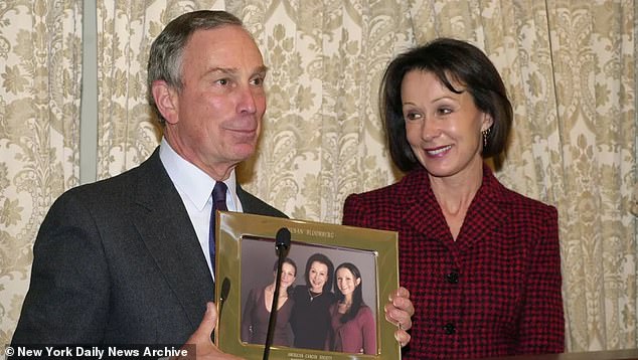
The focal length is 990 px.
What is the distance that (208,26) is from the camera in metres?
2.94

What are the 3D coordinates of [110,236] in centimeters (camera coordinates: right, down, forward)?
(-55, 15, 262)

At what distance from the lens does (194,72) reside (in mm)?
2895

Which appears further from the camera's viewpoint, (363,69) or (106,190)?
(363,69)

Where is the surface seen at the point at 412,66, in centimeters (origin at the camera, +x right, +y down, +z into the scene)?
(33, -41, 354)

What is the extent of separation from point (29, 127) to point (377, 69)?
149 cm

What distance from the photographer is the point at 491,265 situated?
11.0ft

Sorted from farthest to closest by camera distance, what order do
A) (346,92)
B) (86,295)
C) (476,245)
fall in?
(346,92)
(476,245)
(86,295)

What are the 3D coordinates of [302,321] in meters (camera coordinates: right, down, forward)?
(-0.04, 0.36, 2.53)

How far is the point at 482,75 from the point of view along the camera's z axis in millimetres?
3486

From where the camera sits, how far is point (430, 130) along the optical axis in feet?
11.2

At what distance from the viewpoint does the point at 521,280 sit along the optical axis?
3.37m

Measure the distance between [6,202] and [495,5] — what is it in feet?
7.33

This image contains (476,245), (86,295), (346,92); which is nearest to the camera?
(86,295)

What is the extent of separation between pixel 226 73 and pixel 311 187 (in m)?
1.23

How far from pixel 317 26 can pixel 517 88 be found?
97 centimetres

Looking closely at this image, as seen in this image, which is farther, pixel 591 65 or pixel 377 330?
pixel 591 65

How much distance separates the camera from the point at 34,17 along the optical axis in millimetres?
3568

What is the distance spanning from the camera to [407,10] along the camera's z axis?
4.30 metres

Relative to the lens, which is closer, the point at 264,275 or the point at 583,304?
the point at 264,275

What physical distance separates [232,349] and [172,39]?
3.34ft

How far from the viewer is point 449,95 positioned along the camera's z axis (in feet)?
11.3

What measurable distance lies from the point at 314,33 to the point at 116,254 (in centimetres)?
172
